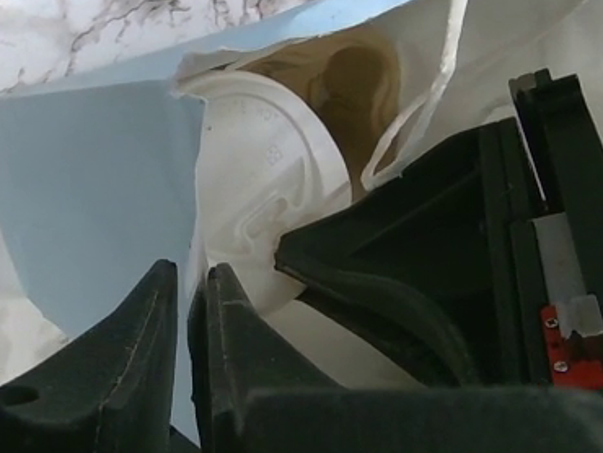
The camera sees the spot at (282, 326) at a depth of 22.5 centimetres.
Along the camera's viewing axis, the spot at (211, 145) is 21.0 centimetres out.
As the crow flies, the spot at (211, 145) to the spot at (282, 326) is 6.8 centimetres.
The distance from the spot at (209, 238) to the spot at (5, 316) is 18.7 centimetres.
